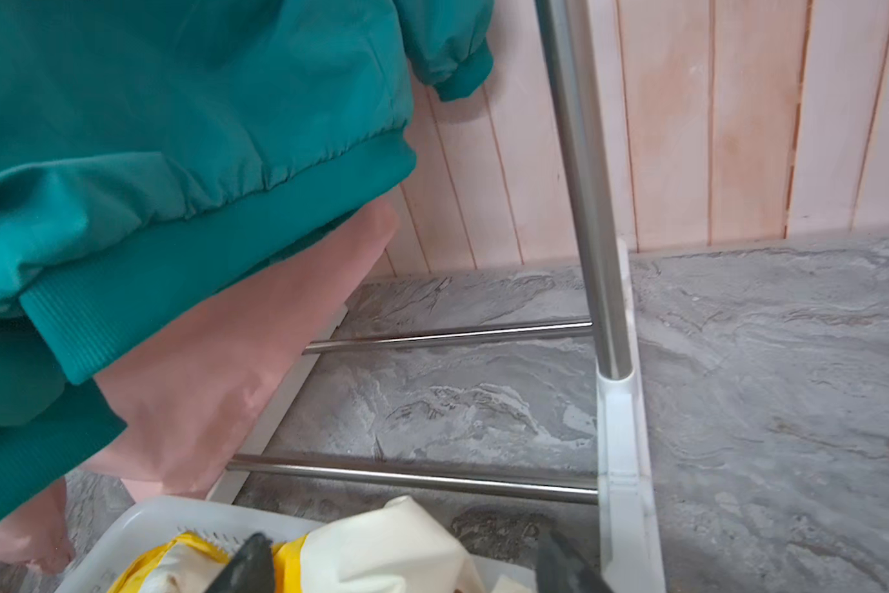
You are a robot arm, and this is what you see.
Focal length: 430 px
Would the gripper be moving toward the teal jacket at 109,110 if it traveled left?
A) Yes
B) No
A
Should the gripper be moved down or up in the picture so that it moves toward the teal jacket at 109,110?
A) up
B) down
A
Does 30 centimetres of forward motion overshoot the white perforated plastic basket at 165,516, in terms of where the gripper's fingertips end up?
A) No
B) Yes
B
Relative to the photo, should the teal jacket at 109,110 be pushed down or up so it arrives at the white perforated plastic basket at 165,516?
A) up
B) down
B
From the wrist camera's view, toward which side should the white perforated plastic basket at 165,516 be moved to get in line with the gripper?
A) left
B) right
B
